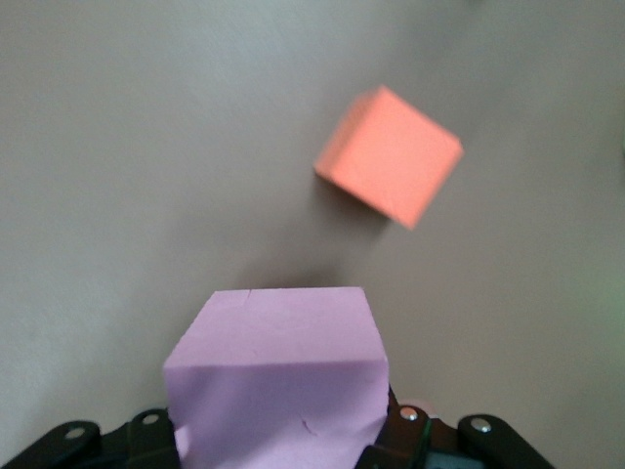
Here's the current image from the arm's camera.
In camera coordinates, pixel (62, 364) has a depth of 28.2 cm.
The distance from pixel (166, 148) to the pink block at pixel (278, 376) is 20.5 cm.
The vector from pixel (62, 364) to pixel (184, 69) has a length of 23.4 cm.
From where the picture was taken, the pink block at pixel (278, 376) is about 10.5 cm away.
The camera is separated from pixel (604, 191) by 32.3 cm.
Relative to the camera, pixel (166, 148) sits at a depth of 25.9 cm.
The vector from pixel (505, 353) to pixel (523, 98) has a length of 22.3 cm.
